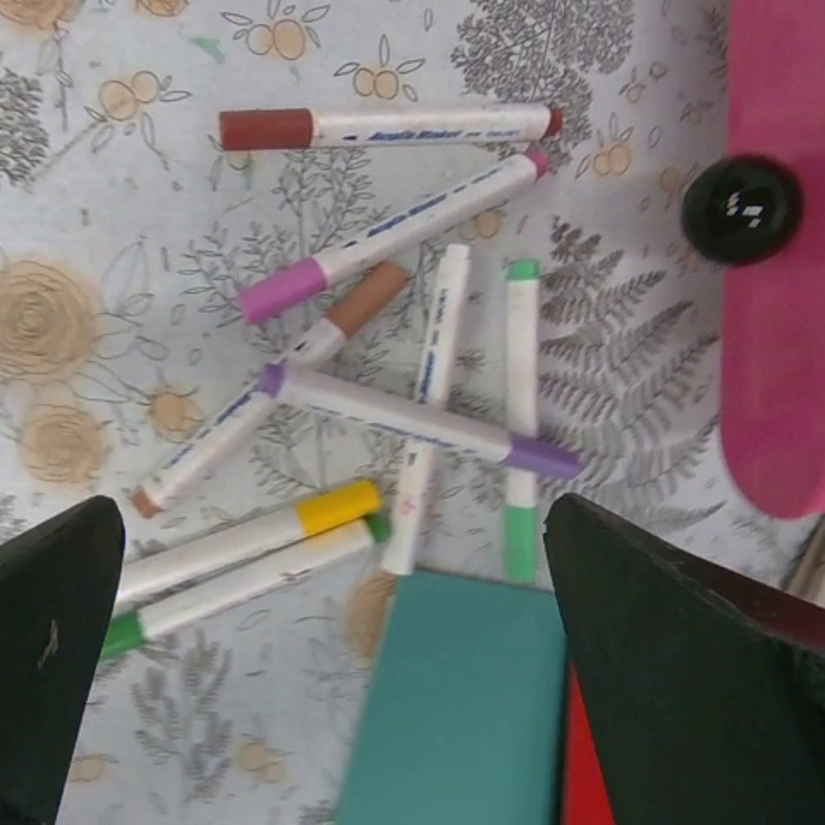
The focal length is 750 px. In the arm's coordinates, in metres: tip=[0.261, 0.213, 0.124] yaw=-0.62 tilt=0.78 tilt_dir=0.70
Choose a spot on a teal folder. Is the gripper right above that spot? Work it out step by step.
Teal folder: pixel (459, 739)
Going straight down, the gripper lands at: (258, 432)
Gap right in the image ~ 0.078 m
Gap up in the image ~ -0.128 m
Image right, in the arm's axes = (cos(yaw), sin(yaw)) = (cos(-0.62), sin(-0.62)) = (0.814, -0.581)
Image up, in the arm's axes = (-sin(yaw), cos(yaw)) = (0.581, 0.814)
Move = gap right * image right + gap up * image up = 0.078 * (0.814, -0.581) + (-0.128) * (0.581, 0.814) = (-0.011, -0.150) m
New position = tip + move = (0.261, 0.213) + (-0.011, -0.150) = (0.250, 0.063) m
Distance to move = sqrt((-0.011)**2 + (-0.150)**2) = 0.150 m
Lined up (within 0.02 m)? 0.150 >= 0.02, so no
